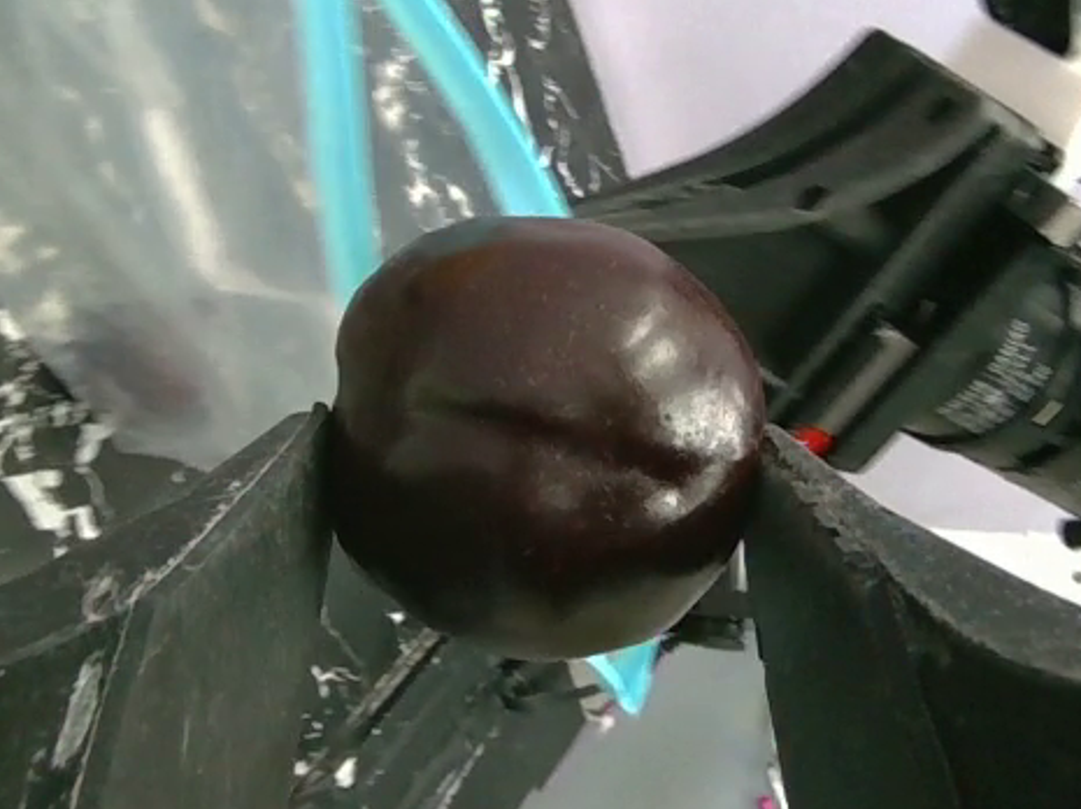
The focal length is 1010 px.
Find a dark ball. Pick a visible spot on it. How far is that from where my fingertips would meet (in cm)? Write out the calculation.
Where the fingertips would meet: pixel (536, 429), depth ≈ 14.9 cm
Dark ball: pixel (549, 396), depth ≈ 11.5 cm
Ahead = object depth − fingertip depth = 11.5 − 14.9 = -3.4 cm
Right of the fingertips ≈ 0.2 cm
Down from the fingertips ≈ -0.8 cm
Total distance = √(ahead² + right² + down²) = √((-3.4)² + 0.2² + (-0.8)²) = 3.5 cm
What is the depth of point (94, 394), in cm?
39.5
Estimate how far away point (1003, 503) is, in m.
0.82
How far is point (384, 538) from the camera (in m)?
0.12
